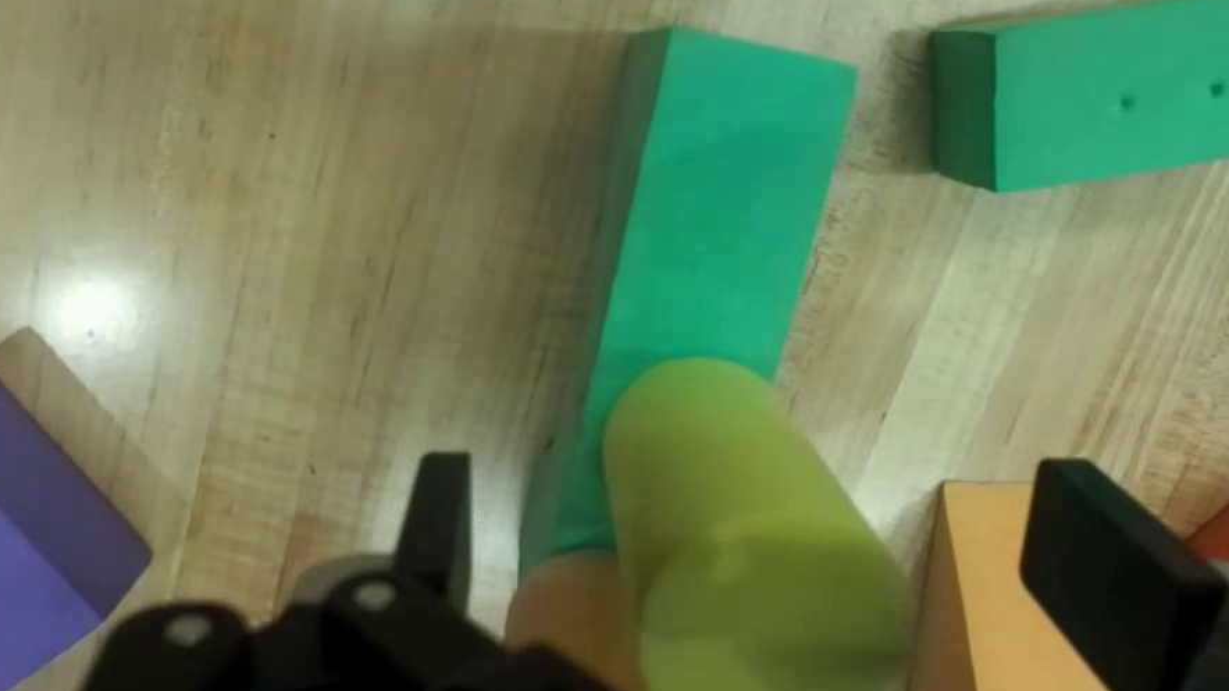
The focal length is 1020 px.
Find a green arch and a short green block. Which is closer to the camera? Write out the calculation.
Green arch: pixel (737, 196), depth: about 19.7 cm
Short green block: pixel (1167, 77), depth: about 23.0 cm
Comparison: 19.7 < 23.0
Closer to the camera: green arch
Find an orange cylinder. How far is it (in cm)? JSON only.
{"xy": [573, 611], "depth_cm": 19.3}
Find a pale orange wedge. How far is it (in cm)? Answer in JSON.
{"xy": [1000, 629], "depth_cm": 27.8}
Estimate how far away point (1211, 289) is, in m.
0.283
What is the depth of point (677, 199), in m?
0.197
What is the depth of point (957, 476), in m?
0.300
